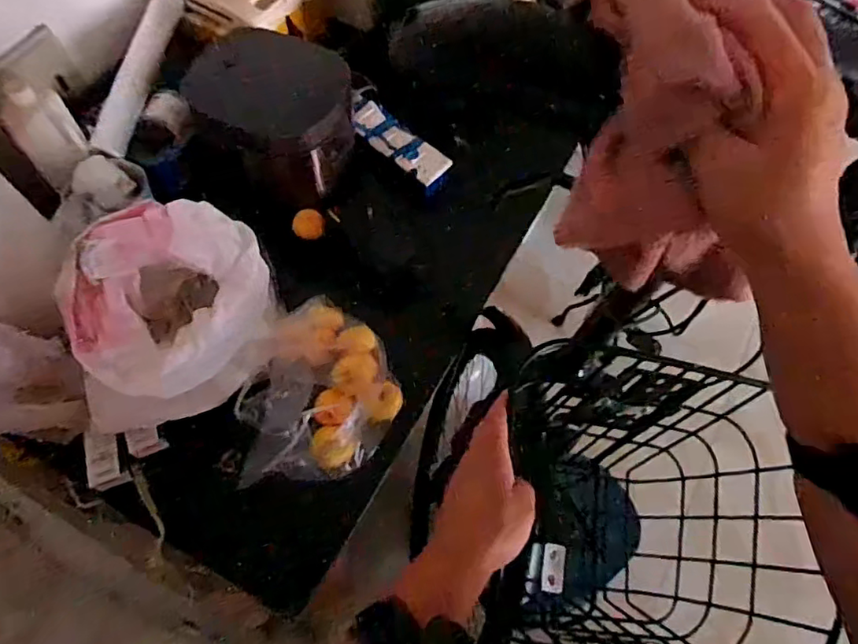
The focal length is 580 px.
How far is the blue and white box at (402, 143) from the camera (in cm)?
128.0
